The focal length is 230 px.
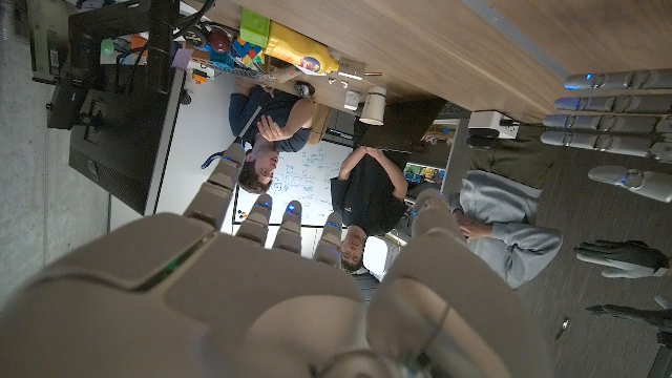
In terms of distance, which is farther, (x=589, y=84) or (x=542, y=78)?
(x=542, y=78)

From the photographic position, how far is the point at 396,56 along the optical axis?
1.520ft

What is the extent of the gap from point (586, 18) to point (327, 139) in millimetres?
1882

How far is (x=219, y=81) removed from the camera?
6.338 ft

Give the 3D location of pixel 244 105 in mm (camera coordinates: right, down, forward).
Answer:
(-511, -483, 1362)

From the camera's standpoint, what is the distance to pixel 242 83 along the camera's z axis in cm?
133.4

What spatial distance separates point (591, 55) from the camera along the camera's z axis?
13.36 inches

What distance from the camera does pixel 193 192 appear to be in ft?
6.66

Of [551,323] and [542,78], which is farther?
[551,323]

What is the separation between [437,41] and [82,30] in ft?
2.25

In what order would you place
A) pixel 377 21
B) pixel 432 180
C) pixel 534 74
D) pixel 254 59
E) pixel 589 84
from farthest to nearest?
1. pixel 432 180
2. pixel 254 59
3. pixel 534 74
4. pixel 377 21
5. pixel 589 84

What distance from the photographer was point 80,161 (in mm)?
772

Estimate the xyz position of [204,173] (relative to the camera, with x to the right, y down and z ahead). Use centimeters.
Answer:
(-110.9, -16.9, 202.8)

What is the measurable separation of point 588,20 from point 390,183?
1.24m

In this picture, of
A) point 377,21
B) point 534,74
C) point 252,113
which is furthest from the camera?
point 252,113

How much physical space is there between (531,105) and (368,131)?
498mm

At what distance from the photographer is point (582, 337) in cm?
150.3

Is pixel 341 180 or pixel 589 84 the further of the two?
pixel 341 180

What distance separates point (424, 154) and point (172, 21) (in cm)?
188.7

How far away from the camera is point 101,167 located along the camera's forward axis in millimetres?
711

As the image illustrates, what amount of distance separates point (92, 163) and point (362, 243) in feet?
4.39

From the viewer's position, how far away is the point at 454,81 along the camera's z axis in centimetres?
52.8

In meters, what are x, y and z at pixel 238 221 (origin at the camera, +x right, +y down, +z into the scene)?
(-0.774, 0.203, 1.942)
